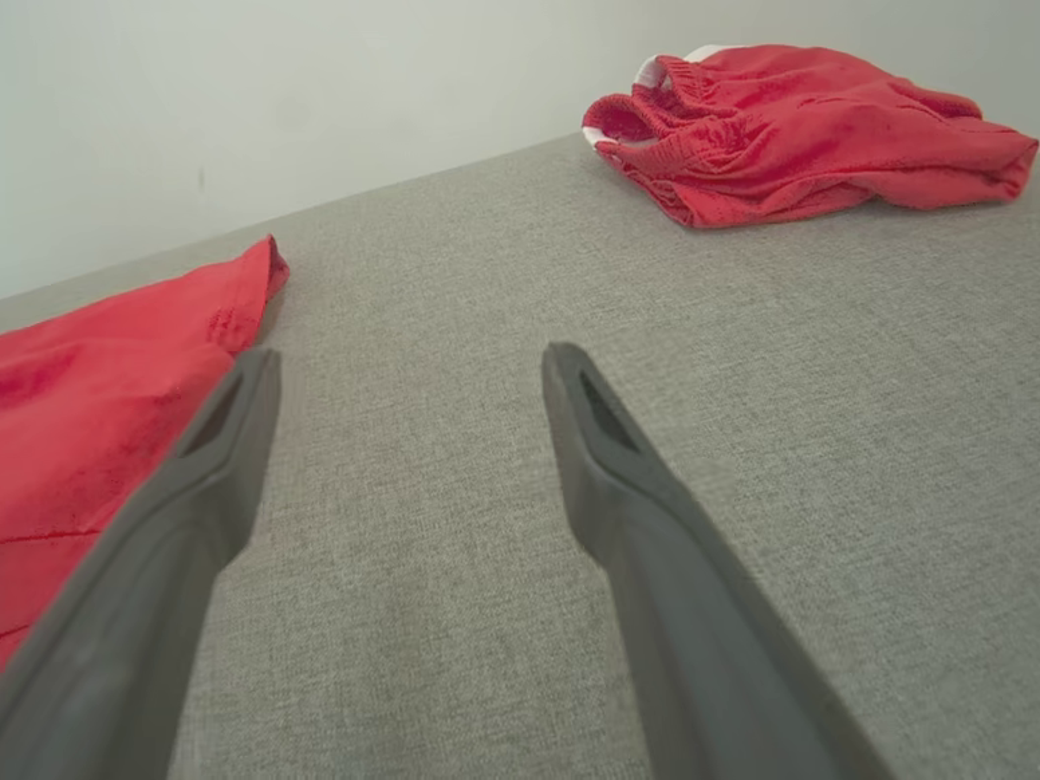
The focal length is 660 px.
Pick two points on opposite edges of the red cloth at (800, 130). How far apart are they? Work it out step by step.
Actual size ≈ 17.6 cm
Edges: (596, 148), (979, 115)
Apparent size = √((979 - 596)² + (148 - 115)²) = 384 px
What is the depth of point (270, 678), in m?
0.172
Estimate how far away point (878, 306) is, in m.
0.232
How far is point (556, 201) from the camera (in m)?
0.351
